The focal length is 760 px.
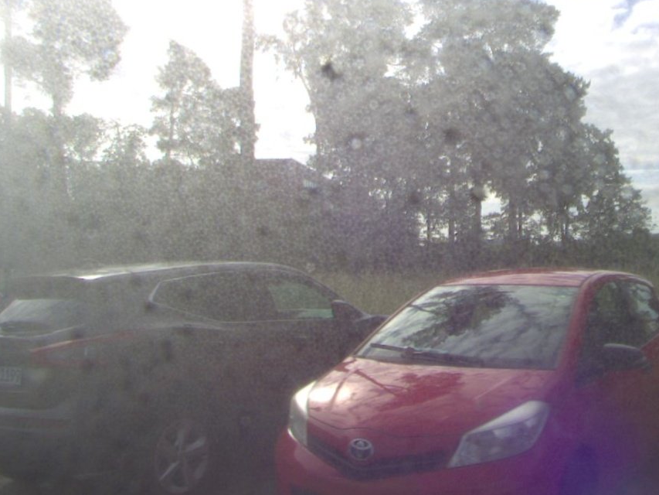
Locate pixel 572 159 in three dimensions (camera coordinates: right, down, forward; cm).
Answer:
(1581, -546, 4777)

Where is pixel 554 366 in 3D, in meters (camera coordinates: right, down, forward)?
(1.23, 0.63, 4.02)

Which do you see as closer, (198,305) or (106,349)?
(106,349)

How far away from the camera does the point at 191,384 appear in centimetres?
517

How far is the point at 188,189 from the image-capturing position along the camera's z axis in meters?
75.2

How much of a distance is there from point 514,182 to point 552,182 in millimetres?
2977

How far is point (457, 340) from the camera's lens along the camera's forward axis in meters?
5.76

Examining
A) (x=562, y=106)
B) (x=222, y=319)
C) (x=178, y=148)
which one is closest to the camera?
(x=222, y=319)

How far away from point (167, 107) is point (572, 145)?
4194 centimetres

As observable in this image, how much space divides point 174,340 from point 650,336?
3.22 m

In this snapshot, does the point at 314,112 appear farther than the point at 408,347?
Yes

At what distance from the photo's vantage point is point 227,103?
69.1 meters

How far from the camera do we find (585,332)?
4.16 m

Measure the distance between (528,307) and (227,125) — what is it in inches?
2521

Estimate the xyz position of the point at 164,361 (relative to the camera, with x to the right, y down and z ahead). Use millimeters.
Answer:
(-1036, 701, 4999)

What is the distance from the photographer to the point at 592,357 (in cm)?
430

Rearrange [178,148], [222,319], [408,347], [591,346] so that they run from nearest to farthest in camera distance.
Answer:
[591,346], [408,347], [222,319], [178,148]

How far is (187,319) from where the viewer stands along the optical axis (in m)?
5.32

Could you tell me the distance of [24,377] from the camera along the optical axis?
4.95 meters

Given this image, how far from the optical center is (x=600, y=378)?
13.3ft

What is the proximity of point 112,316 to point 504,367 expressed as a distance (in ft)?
8.25

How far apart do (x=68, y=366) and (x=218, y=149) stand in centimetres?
6480

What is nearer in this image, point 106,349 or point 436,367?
point 436,367
